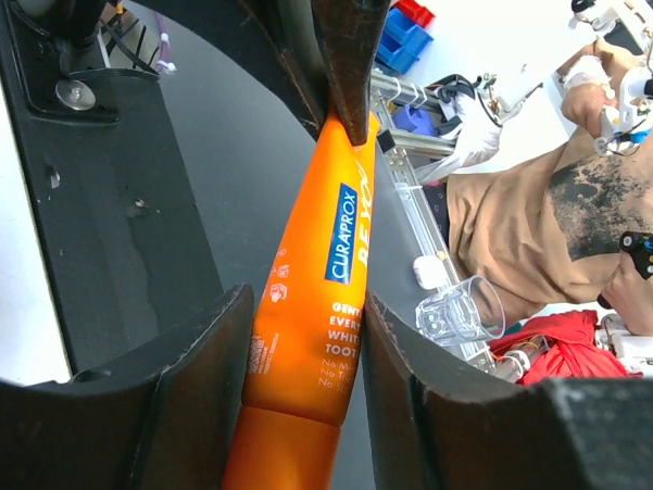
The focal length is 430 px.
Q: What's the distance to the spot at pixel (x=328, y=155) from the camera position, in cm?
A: I'd estimate 14.1cm.
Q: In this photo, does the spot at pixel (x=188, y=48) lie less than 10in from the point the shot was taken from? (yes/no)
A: No.
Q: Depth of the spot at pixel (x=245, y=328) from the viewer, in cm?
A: That's 13.5cm.
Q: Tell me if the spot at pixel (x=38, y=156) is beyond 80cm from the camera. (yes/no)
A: No.
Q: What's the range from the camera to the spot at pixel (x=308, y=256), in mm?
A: The camera is 129mm from the spot at pixel (x=308, y=256).
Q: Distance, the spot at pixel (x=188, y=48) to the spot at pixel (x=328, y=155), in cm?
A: Roughly 42.4cm in a straight line.
